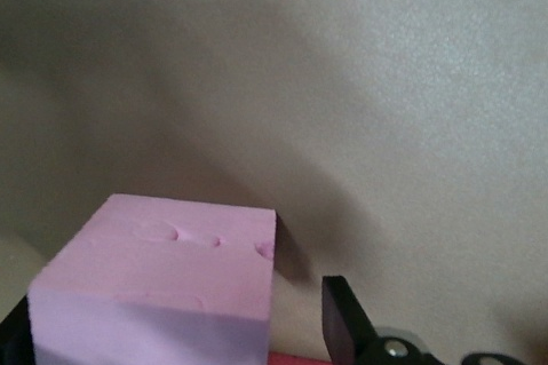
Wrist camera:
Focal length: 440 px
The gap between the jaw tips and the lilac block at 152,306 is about seven centimetres.
